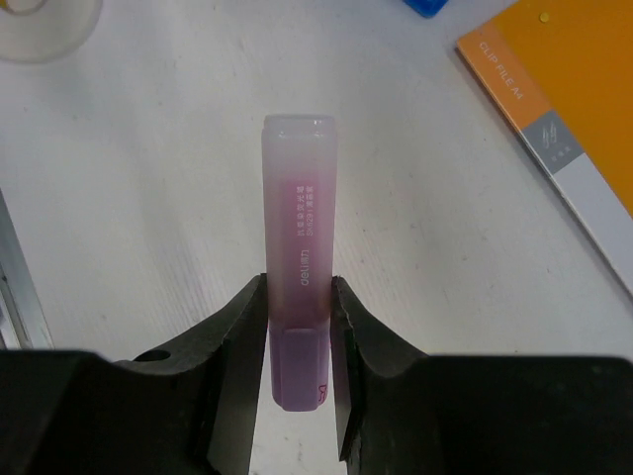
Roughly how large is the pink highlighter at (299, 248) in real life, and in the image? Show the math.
Actual size ≈ 10.9 cm
Edge pixels: (299, 115), (299, 411)
Apparent size = 411 − 115 = 296 px
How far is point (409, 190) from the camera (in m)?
0.303
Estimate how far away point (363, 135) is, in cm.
30.5
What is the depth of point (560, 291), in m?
0.302
